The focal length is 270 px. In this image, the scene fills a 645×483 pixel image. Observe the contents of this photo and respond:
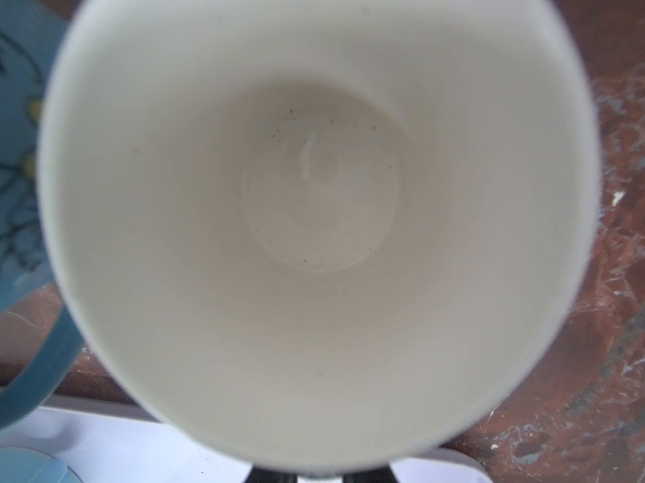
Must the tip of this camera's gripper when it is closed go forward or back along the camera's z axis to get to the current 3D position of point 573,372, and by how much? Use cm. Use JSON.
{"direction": "forward", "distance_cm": 6.9}

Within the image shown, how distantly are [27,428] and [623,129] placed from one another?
1.259ft

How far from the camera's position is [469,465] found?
174 mm

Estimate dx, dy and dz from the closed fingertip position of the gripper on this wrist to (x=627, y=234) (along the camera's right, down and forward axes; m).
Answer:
(0.153, -0.054, 0.044)

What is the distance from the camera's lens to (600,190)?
131 millimetres

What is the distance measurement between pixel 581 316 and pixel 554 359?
0.092 ft

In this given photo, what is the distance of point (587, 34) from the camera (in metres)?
0.112

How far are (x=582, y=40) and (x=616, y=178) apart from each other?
0.198 ft

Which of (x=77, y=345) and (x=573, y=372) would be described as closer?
(x=77, y=345)

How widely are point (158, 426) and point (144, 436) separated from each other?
0.016 meters

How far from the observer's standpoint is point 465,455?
0.177 metres

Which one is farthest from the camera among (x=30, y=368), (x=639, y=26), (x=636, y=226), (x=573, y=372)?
(x=573, y=372)

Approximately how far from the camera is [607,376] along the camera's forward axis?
0.537ft

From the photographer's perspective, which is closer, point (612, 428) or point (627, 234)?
point (627, 234)

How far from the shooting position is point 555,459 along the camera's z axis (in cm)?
18.5

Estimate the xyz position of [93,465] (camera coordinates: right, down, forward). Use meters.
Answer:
(-0.169, 0.155, 0.195)

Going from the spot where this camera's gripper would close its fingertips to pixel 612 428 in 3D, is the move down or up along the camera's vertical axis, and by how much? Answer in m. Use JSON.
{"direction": "down", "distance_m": 0.059}

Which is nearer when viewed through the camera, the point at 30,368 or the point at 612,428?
the point at 30,368

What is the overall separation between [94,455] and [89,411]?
5.6 centimetres

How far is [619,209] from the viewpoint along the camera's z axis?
134mm

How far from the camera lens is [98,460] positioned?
0.634 ft

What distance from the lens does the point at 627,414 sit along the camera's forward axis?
0.565 feet

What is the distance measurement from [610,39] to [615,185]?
5.8 centimetres

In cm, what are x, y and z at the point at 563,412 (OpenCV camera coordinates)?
(15.1, 10.0, 17.3)

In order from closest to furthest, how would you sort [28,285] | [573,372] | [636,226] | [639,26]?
[28,285] < [639,26] < [636,226] < [573,372]

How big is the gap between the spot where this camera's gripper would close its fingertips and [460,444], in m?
0.151

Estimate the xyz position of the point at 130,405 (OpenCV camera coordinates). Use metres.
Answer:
(-0.125, 0.100, 0.173)
